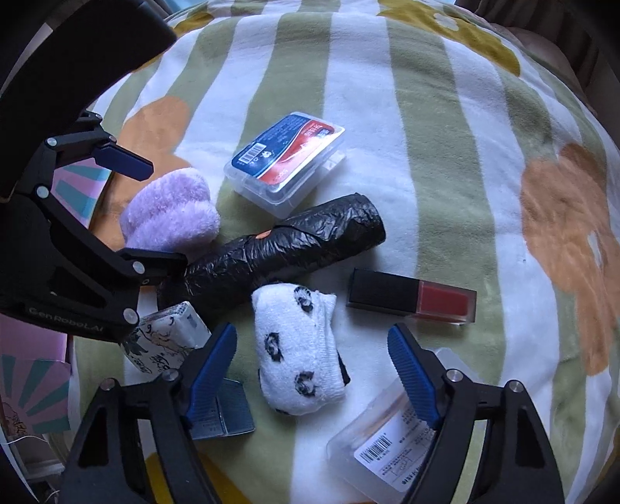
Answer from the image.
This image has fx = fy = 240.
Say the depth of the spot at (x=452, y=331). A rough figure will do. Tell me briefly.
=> 0.13m.
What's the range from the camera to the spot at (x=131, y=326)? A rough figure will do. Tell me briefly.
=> It's about 0.08m away.
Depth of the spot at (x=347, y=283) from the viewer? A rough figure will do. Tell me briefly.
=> The spot at (x=347, y=283) sits about 0.14m away.
